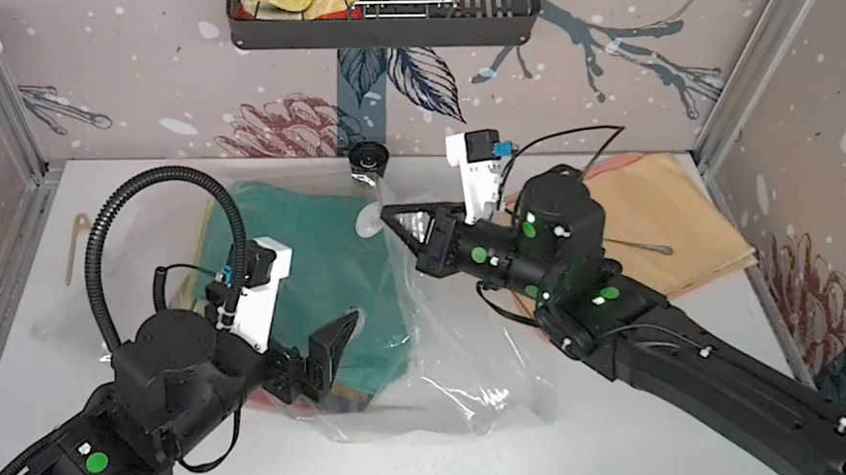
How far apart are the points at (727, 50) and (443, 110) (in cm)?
46.8
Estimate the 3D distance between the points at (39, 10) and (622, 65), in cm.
94.1
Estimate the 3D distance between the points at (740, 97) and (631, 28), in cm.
21.8
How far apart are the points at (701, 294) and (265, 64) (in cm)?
76.7
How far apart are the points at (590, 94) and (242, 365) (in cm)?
87.6
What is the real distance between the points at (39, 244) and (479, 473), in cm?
76.4
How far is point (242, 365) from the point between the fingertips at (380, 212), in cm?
24.8
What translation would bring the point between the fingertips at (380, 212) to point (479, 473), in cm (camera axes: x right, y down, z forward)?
13.3, 32.8, 12.8
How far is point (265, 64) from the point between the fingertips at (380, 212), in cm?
49.8
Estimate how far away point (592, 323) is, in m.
0.590
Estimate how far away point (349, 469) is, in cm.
88.9
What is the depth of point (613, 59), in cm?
116.9
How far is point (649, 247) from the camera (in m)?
1.116
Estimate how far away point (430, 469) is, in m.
0.884
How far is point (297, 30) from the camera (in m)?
0.920
